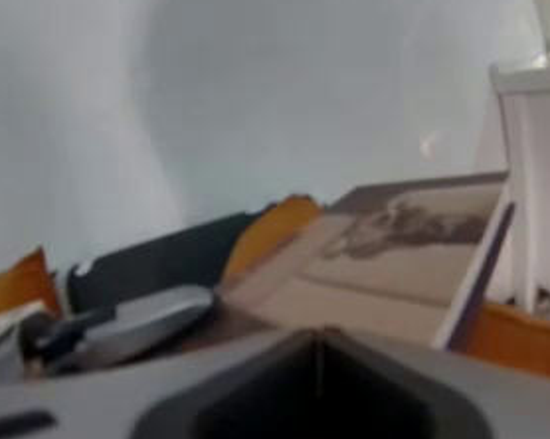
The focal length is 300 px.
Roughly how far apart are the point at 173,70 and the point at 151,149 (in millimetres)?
169

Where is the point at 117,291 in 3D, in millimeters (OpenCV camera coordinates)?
(-312, 146, 569)

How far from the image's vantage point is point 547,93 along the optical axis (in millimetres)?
449

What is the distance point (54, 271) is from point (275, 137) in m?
0.601

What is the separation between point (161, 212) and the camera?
63.9 cm

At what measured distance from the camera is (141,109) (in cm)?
57.4

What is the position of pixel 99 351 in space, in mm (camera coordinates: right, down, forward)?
(-109, 83, 172)

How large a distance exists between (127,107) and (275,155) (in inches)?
12.92

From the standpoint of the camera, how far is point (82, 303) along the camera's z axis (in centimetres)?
57.4

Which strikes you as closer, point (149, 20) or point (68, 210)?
point (149, 20)

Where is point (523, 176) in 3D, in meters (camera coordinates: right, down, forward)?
(0.632, -0.095, 0.603)

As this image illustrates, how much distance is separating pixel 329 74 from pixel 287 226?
36.1 cm

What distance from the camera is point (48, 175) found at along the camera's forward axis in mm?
604

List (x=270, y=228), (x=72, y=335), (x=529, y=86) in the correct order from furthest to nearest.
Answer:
(x=529, y=86) → (x=270, y=228) → (x=72, y=335)

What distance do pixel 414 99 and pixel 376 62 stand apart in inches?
4.83

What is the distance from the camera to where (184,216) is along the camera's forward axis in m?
0.643

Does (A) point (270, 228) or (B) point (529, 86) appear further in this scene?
(B) point (529, 86)

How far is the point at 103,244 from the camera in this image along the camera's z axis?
656mm

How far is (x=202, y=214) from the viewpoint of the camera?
0.643m

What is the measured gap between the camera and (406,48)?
0.553 m

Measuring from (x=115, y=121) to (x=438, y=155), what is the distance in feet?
2.392

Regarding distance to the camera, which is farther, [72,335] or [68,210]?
[68,210]

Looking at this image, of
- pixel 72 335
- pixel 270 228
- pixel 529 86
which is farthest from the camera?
pixel 529 86
